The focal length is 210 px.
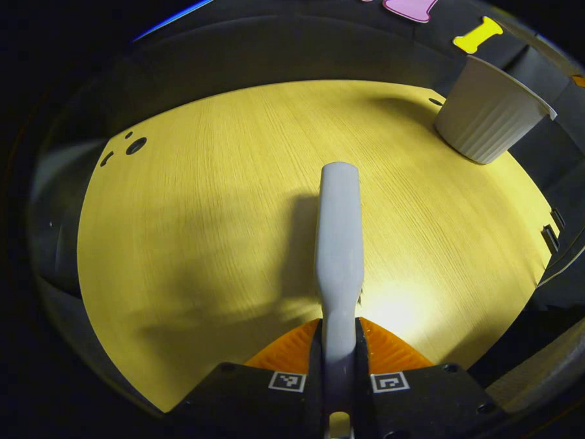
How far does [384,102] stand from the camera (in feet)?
1.178

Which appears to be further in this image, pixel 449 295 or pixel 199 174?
pixel 199 174

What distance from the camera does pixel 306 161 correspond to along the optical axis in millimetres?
269

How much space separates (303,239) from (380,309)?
11.7cm

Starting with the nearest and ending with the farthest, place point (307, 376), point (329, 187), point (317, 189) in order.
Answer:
point (307, 376), point (329, 187), point (317, 189)

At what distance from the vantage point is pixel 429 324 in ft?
0.542

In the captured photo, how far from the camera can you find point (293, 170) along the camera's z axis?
263mm

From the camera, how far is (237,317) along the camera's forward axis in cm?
18.3

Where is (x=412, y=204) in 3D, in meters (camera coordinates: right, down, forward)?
(0.153, -0.024, 0.237)

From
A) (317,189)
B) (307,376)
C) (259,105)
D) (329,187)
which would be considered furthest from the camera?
(259,105)

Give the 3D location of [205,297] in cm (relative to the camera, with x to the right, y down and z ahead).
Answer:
(-9.6, 9.0, 19.3)

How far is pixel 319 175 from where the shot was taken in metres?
0.259

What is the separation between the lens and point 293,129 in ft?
0.996

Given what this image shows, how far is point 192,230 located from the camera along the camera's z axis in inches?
9.07

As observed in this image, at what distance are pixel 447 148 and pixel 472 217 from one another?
6.88 inches

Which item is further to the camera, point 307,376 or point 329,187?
point 329,187

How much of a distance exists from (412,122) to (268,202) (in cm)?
33.9

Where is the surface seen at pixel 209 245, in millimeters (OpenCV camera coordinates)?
(-94, 31, 220)

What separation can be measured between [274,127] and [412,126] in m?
0.263

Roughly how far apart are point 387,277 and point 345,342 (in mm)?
129

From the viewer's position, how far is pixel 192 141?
30.5 cm

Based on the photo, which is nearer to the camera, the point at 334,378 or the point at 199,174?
the point at 334,378

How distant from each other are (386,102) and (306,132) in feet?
0.775
